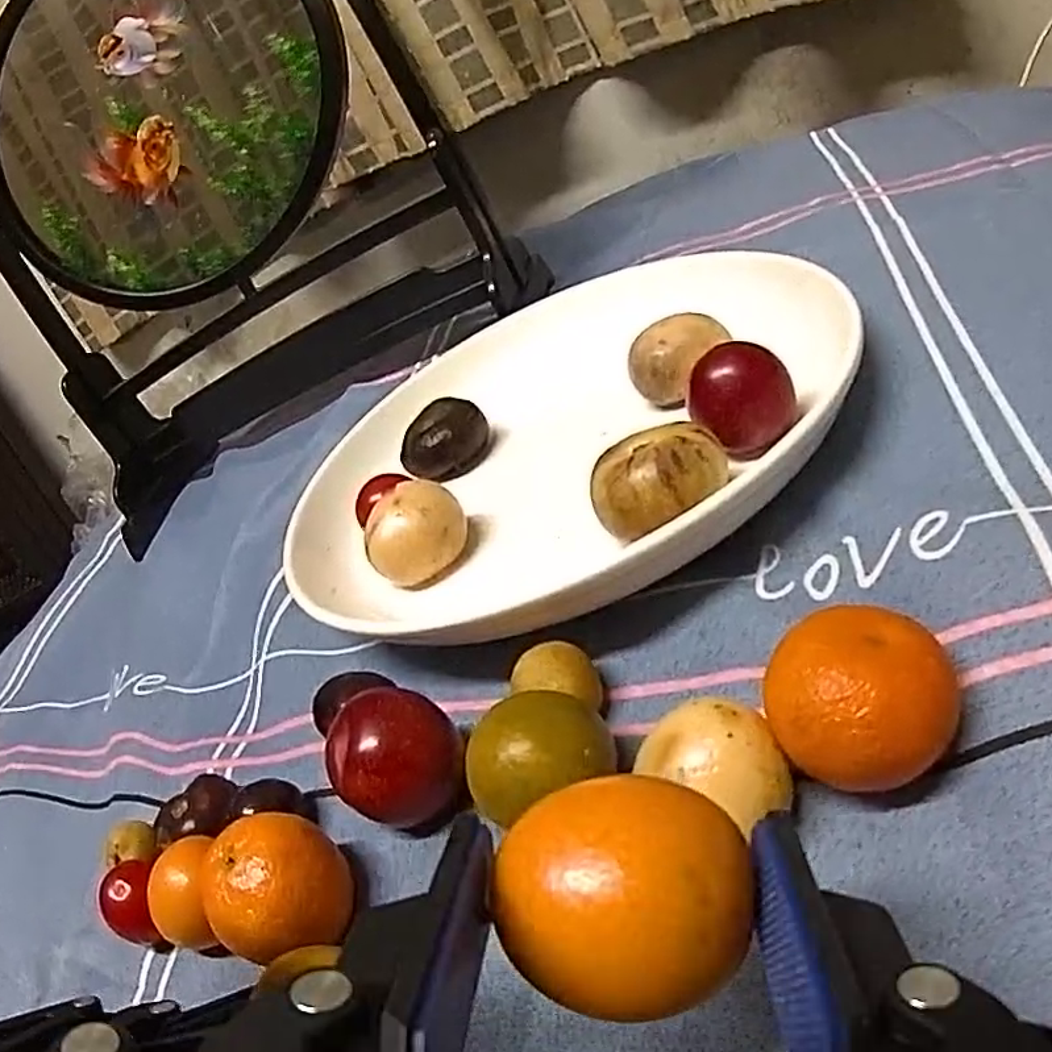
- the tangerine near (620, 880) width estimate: 36 millimetres
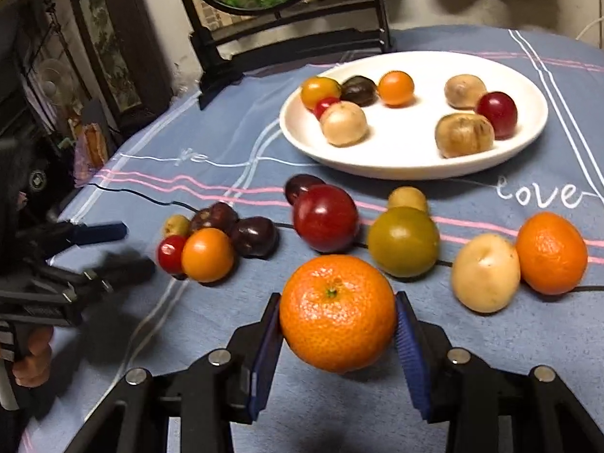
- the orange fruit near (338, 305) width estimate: 42 millimetres
